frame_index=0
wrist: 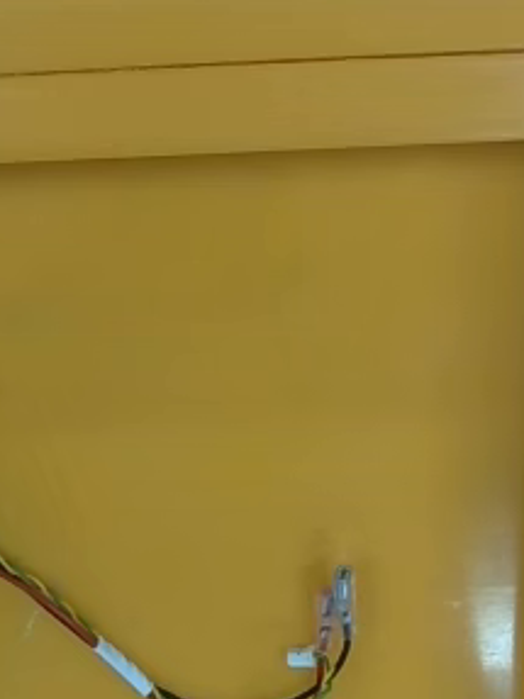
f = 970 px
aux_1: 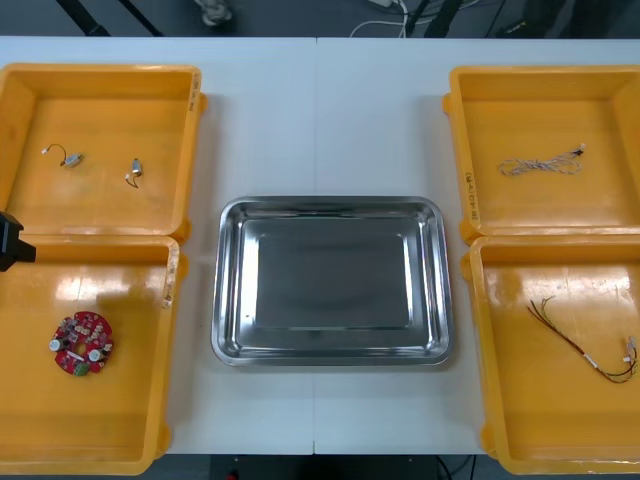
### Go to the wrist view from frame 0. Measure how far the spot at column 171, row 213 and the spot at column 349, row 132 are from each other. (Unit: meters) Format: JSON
{"result_m": 0.080}

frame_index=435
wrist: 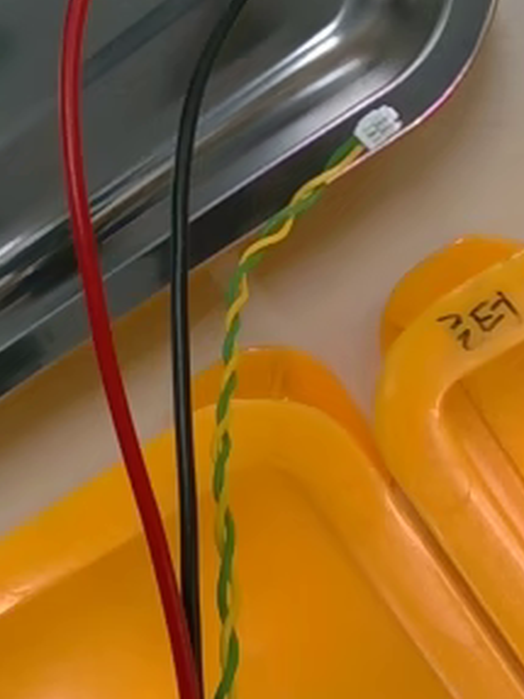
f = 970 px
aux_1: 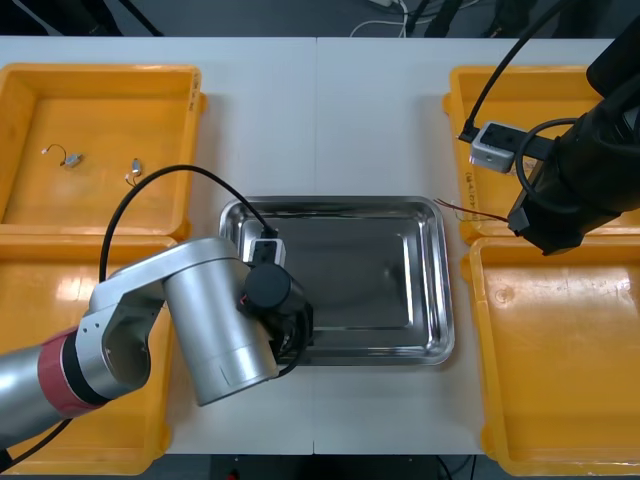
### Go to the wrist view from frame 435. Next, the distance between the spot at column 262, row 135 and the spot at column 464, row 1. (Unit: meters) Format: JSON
{"result_m": 0.057}

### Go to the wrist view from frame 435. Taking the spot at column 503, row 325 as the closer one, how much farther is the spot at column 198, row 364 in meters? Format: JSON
{"result_m": 0.074}

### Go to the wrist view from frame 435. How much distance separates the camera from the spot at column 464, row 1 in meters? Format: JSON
{"result_m": 0.207}

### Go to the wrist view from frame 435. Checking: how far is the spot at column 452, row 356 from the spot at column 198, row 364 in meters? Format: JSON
{"result_m": 0.090}

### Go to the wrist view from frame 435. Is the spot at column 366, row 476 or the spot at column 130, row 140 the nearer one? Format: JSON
{"result": "spot at column 366, row 476"}

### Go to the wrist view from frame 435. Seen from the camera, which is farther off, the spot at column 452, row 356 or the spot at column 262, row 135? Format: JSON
{"result": "spot at column 262, row 135"}

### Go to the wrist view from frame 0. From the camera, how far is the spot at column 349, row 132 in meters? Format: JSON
{"result_m": 0.171}

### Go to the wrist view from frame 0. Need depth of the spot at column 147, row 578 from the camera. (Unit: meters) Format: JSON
{"result_m": 0.277}

